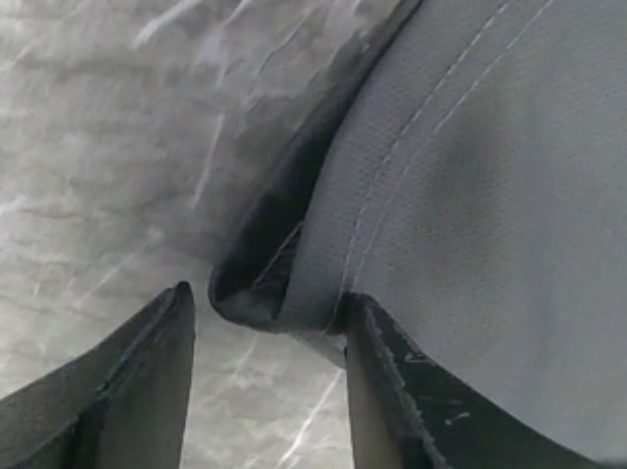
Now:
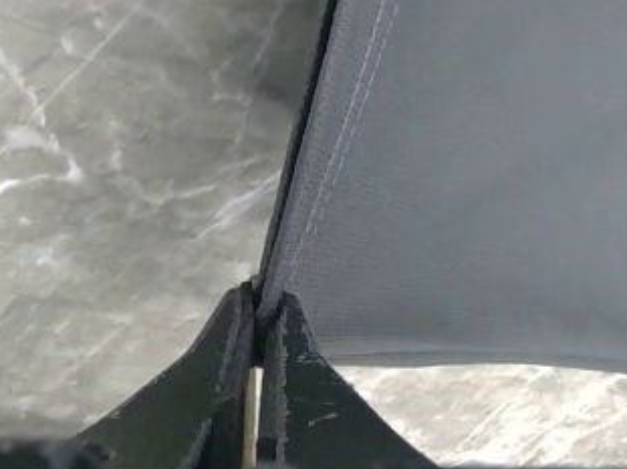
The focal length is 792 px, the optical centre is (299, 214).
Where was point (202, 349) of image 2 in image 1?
on the gripper
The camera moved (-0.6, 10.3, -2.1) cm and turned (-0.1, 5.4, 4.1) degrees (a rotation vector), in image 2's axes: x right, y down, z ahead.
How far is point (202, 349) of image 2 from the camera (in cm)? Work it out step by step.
In image 1: it moves with the camera, so can't triangulate
Depth by eye: about 11.2 cm
